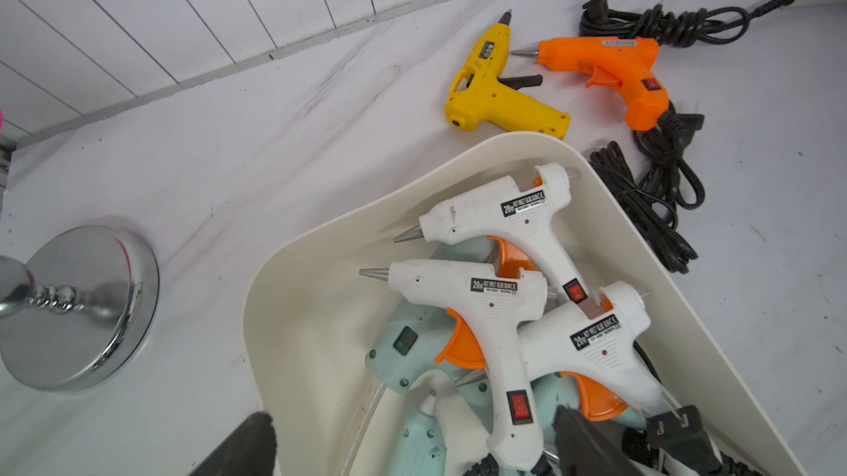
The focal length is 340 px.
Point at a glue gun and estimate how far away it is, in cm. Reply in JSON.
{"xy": [491, 101], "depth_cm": 30.3}
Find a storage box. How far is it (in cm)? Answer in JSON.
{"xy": [315, 312], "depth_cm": 29.4}
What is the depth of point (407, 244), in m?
0.283
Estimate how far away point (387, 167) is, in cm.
32.6
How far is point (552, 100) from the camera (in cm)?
32.1
